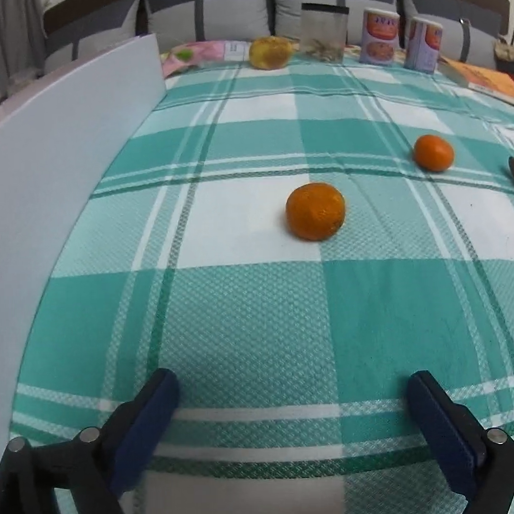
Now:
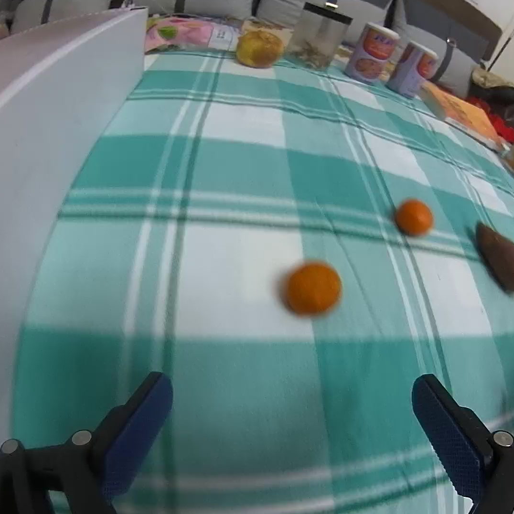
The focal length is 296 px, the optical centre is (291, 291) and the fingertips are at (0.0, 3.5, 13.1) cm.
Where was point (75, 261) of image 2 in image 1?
[99, 224]
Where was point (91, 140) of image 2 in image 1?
[119, 143]
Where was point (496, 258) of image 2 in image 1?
out of view
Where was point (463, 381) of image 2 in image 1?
out of view
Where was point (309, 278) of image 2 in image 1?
[306, 194]
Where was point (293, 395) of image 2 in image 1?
[293, 314]
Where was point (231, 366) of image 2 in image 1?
[227, 286]
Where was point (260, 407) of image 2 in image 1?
[254, 326]
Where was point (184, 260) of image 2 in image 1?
[193, 207]
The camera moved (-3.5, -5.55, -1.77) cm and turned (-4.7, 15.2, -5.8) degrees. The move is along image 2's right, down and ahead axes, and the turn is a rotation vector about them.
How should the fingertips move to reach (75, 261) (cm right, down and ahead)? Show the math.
Same point in image 1: (99, 224)
Lens distortion: too large to triangulate
Depth ≈ 14.3 cm
Right of the camera ≈ -13.0 cm
Down from the camera ≈ -1.8 cm
From the fingertips = (right, down, depth) - fingertips = (-13.0, -1.8, 14.3) - (0.0, 3.5, 13.1) = (-13.0, -5.3, 1.2) cm
Would closing now pinch that exact spot? no
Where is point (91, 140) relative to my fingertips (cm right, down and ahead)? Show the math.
Same point in image 1: (119, 143)
Lens distortion: too large to triangulate
Depth ≈ 17.8 cm
Right of the camera ≈ -16.5 cm
Down from the camera ≈ -12.4 cm
From the fingertips = (right, down, depth) - fingertips = (-16.5, -12.4, 17.8) - (0.0, 3.5, 13.1) = (-16.5, -15.9, 4.7) cm
Would closing now pinch that exact spot? no
